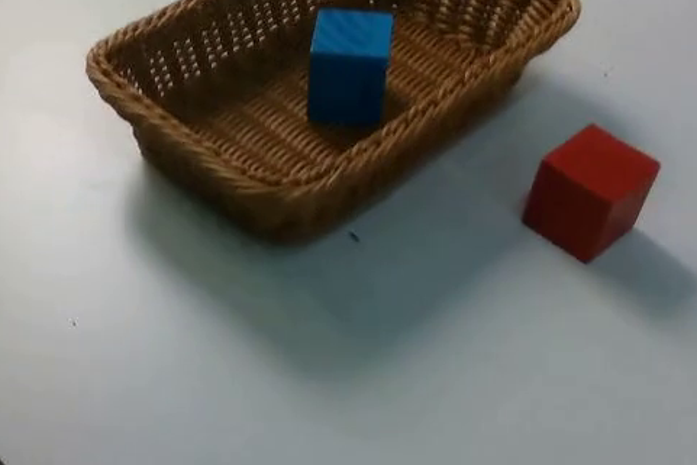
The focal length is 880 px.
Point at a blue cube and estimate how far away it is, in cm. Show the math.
Location: (349, 64)
Endpoints: (344, 126), (354, 9)
Size in the image = sqrt((354 - 344)^2 + (126 - 9)^2) = 117 px
Actual size: about 7.5 cm
Distance from the camera = focal length * actual size / size in the image = 880 * 7.5 / 117 = 56.4 cm
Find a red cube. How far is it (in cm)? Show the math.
Location: (589, 191)
Endpoints: (557, 245), (619, 139)
Size in the image = sqrt((619 - 557)^2 + (245 - 139)^2) = 123 px
Actual size: about 7.0 cm
Distance from the camera = focal length * actual size / size in the image = 880 * 7.0 / 123 = 50.1 cm
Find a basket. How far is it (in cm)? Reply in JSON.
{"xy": [199, 168], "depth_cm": 50.2}
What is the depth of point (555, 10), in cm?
60.3
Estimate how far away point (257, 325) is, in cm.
50.8
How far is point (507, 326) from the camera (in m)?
0.506
